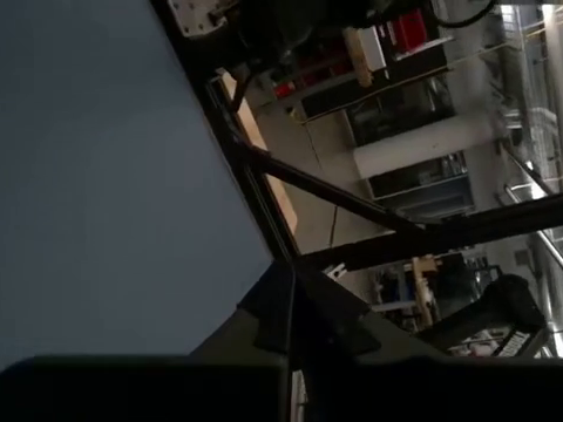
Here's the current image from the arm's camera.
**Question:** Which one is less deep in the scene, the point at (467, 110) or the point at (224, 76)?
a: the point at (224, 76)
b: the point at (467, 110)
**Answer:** a

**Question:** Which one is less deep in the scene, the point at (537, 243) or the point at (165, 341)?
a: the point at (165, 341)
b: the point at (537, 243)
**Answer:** a

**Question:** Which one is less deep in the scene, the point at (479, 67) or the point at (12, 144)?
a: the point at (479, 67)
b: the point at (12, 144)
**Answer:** b

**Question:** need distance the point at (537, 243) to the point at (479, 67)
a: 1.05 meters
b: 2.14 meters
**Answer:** b

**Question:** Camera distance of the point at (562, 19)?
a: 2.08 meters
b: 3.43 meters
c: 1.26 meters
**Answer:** b

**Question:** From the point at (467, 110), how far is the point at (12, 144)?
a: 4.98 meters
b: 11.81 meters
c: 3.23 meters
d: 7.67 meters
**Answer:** a

